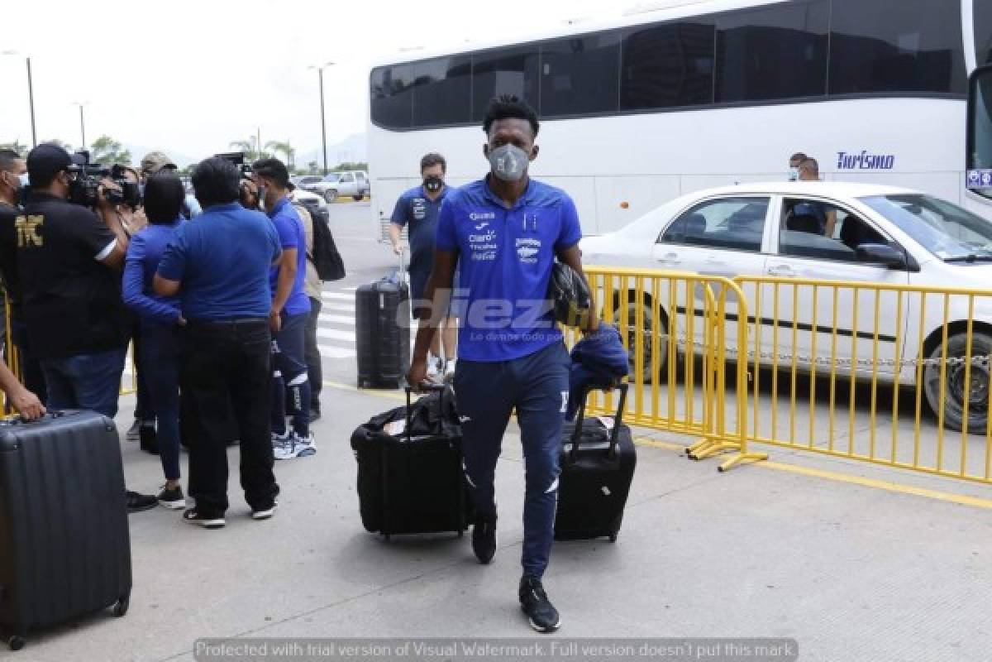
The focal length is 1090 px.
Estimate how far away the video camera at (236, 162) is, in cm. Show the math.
Opposite edges: (219, 153), (249, 177)
Real size: about 25.2 cm
Size in pixels = sqrt((249 - 219)^2 + (177 - 153)^2) = 38 px
Depth = focal length * real size / size in pixels = 1090 * 25.2 / 38 = 722.8 cm
